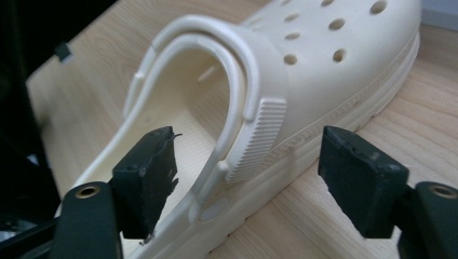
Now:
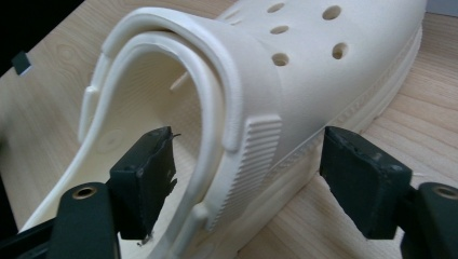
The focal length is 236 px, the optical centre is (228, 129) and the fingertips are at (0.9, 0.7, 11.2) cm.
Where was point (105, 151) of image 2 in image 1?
[142, 127]
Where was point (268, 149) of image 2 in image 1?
[276, 124]
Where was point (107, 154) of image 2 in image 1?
[142, 131]
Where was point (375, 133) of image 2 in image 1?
[372, 129]
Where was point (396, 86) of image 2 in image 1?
[393, 90]
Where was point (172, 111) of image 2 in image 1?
[197, 99]
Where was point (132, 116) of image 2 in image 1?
[165, 100]
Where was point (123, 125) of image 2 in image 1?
[158, 107]
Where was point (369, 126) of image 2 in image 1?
[367, 123]
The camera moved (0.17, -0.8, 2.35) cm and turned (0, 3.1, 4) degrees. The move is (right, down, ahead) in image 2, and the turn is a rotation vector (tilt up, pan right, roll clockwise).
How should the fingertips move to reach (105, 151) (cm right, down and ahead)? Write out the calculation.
Same point in image 1: (142, 127)
Lens distortion: small
Corrected for the turn = (142, 127) rotated by (0, -3.1, -4) degrees = (127, 134)
Disparity in x = 127 - 105 = 22 px
Pixels from centre = 127 - 228 = -101 px
Depth = (focal length * move right - pixels from centre * move ahead) / disparity = (236 * 0.17 - (-101) * 2.35) / 22 = (40.12 - (-237.35)) / 22 = 277.47 / 22 = 12.6 cm
Right of the camera = (x - centre x) * depth / focal length = (105 - 228) * 12.6 / 236 = -6.6 cm
Down from the camera = (y - centre y) * depth / focal length = (151 - 129) * 12.6 / 236 = 1.2 cm
From the fingertips = (right, down, depth) - fingertips = (-6.6, 1.2, 12.6) - (0.9, 0.7, 11.2) = (-7.5, 0.5, 1.4) cm
Between the fingers? no
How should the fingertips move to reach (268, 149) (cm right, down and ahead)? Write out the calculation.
Same point in image 1: (276, 124)
Lens distortion: small
Corrected for the turn = (276, 124) rotated by (0, -3.1, -4) degrees = (262, 121)
Disparity in y = 121 - 149 = -28 px
Pixels from centre = 121 - 129 = -8 px
Depth = (focal length * move down - pixels from centre * move ahead) / disparity = (236 * (-0.8) - (-8) * 2.35) / (-28) = (-188.8 - (-18.8)) / (-28) = -170 / (-28) = 6.1 cm
Right of the camera = (x - centre x) * depth / focal length = (268 - 228) * 6.1 / 236 = 1.0 cm
Down from the camera = (y - centre y) * depth / focal length = (149 - 129) * 6.1 / 236 = 0.5 cm
From the fingertips = (right, down, depth) - fingertips = (1.0, 0.5, 6.1) - (0.9, 0.7, 11.2) = (0.1, -0.2, -5.1) cm
Between the fingers? maybe
